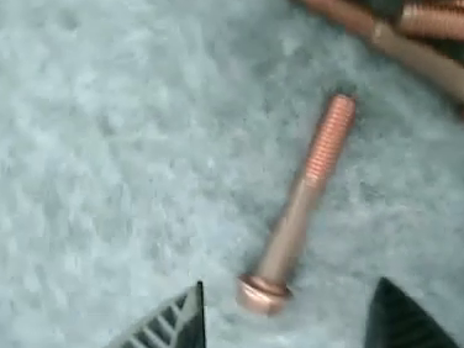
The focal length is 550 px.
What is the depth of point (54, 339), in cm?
20.5
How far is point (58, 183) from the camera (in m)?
0.190
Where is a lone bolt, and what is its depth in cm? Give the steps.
Location: (298, 206)
Edge pixels: (253, 310), (355, 104)
Size in the image = √((355 - 253)² + (310 - 104)²) = 230 px
Physical size ≈ 7.5 cm
Depth = focal length × physical size / size in the image = 550 × 7.5 / 230 = 17.9 cm
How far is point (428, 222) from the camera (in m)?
0.184
